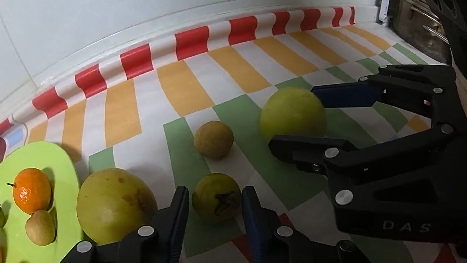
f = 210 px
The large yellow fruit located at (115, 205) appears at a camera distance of 9.5 cm.
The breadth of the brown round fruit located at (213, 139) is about 2.8 cm.
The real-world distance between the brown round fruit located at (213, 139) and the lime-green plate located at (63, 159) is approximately 13.3 cm.
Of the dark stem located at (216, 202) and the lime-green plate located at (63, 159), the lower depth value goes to the dark stem.
